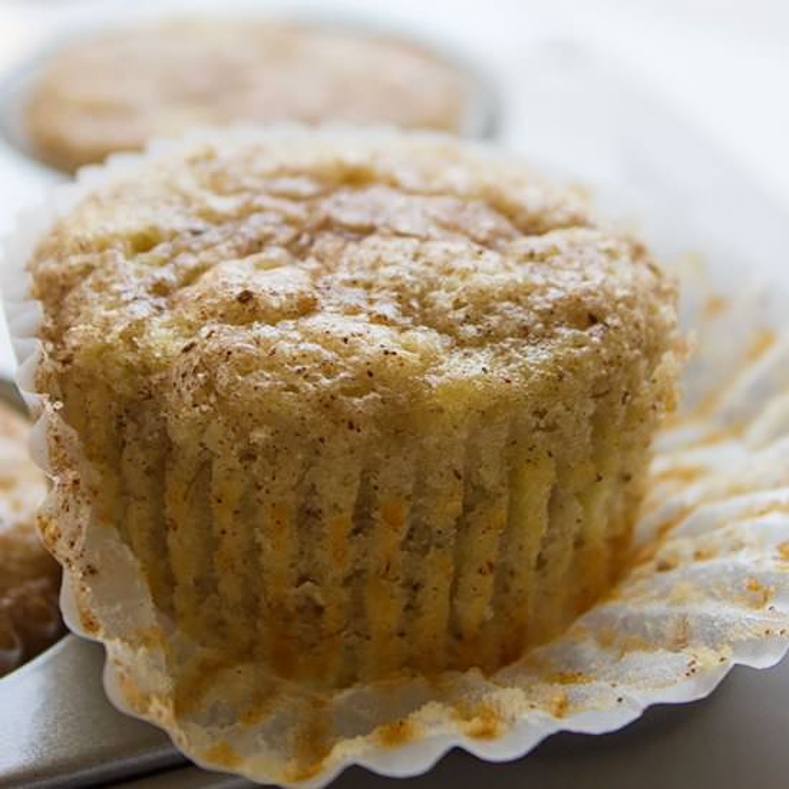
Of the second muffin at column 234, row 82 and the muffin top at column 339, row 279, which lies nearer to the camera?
The nearer one is the muffin top.
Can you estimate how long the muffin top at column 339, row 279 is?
Roughly 0.064 metres at its longest.
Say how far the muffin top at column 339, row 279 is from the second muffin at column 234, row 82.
It's about 0.139 metres.
